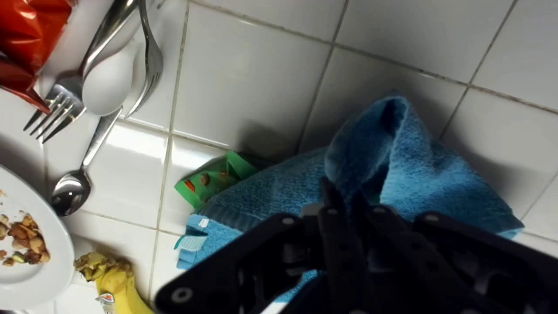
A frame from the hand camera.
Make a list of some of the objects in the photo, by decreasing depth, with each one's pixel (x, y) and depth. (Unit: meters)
white plate: [22, 286], 0.356 m
yellow banana: [114, 280], 0.335 m
metal spoon: [73, 190], 0.300 m
green snack packet: [208, 181], 0.277 m
metal fork: [66, 105], 0.267 m
white plastic spoon: [108, 84], 0.258 m
metal fork: [154, 59], 0.237 m
red shiny bag: [30, 30], 0.231 m

